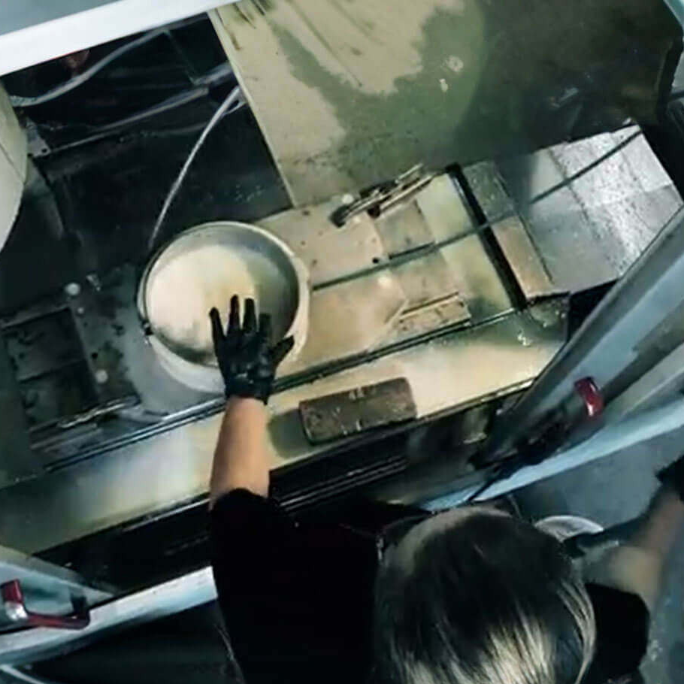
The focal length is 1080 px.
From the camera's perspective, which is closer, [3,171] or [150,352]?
[3,171]

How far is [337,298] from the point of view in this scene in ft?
4.61

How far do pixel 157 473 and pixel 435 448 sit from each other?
0.42 meters

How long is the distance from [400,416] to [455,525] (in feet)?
1.19

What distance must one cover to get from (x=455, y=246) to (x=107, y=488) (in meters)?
0.55

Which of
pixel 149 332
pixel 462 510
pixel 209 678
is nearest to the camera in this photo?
pixel 462 510

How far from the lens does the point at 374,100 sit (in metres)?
1.23

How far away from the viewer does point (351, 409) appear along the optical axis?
1383mm

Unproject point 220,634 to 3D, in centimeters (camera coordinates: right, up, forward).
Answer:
(-18, -43, 154)

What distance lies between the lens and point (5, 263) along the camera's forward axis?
144cm

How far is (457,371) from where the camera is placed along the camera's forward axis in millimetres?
1416

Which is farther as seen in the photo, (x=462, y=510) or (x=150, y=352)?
(x=150, y=352)

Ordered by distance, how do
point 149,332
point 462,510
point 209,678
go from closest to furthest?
1. point 462,510
2. point 149,332
3. point 209,678

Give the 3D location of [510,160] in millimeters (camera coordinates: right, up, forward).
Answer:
(225, 242, 1483)

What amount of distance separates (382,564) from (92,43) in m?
0.62

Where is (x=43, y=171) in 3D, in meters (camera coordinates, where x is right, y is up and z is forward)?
(-0.41, 0.23, 1.47)

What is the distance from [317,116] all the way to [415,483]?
2.09 feet

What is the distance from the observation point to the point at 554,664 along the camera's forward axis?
1.00m

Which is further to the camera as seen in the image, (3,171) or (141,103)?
(141,103)

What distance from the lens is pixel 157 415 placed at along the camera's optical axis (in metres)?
1.37

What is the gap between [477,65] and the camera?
3.90ft

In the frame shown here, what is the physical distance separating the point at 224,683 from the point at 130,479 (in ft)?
1.22

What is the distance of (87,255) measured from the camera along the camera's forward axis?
4.81 feet
